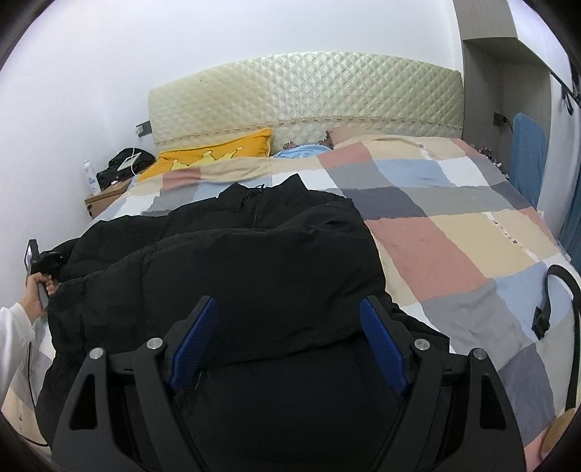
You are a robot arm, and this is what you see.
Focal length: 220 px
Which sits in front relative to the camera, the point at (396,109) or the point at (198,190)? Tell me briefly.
Closer: the point at (198,190)
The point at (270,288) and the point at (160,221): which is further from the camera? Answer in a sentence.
It's the point at (160,221).
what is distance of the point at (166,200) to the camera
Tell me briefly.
Roughly 68 cm from the viewpoint.
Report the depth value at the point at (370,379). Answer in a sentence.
It's 18 cm away.
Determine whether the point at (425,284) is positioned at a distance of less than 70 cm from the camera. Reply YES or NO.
YES
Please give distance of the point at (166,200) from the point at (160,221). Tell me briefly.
Best guess: 25 cm.
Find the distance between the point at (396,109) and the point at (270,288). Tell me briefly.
Just about 107 cm.
